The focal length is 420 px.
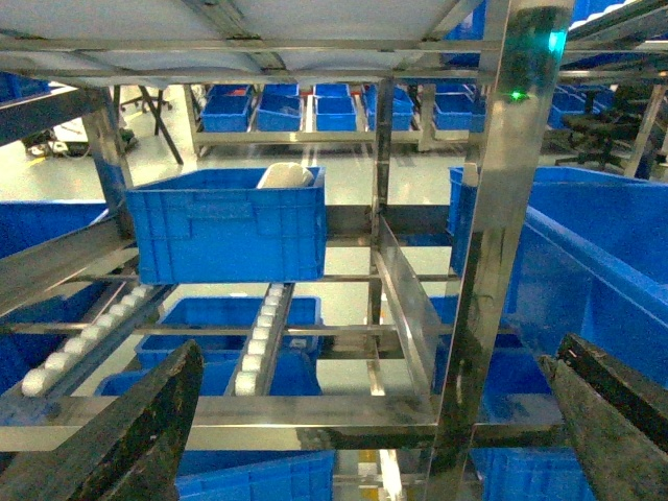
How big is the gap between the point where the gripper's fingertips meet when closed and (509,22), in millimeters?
229

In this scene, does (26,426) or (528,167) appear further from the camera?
(26,426)

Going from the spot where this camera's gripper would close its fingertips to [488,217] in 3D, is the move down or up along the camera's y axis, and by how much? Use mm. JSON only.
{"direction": "up", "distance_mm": 53}

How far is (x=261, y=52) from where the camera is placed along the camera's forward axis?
0.528 metres

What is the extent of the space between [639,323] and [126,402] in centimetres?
33.7

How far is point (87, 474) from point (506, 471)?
0.736m

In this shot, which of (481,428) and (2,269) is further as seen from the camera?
(2,269)

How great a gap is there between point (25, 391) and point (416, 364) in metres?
0.467

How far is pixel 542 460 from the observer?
65.2 cm

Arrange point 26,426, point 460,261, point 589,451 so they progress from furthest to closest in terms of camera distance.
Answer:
point 26,426, point 460,261, point 589,451

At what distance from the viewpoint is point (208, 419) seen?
1.395 feet

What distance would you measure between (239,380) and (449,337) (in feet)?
0.800

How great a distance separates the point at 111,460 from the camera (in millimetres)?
66

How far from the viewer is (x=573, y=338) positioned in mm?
97

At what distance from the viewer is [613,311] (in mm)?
332

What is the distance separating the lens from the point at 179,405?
0.281ft

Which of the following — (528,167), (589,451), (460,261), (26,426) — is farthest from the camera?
(26,426)

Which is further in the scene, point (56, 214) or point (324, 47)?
point (56, 214)

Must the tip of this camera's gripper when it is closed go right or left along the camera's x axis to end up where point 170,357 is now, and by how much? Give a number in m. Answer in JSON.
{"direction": "left", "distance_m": 0.046}

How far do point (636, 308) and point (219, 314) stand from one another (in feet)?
3.706

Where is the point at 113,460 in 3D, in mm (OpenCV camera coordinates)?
(-37, 32, 66)

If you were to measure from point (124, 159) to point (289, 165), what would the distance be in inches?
15.29

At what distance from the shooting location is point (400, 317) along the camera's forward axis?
0.737 m

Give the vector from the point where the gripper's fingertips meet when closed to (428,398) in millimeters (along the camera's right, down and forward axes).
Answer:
(79, 122, 344)

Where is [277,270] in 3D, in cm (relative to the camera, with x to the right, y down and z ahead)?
(-11.4, 1.7, 71.3)

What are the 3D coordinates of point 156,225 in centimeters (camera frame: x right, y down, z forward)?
(-30.3, -5.6, 67.6)

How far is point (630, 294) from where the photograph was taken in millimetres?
304
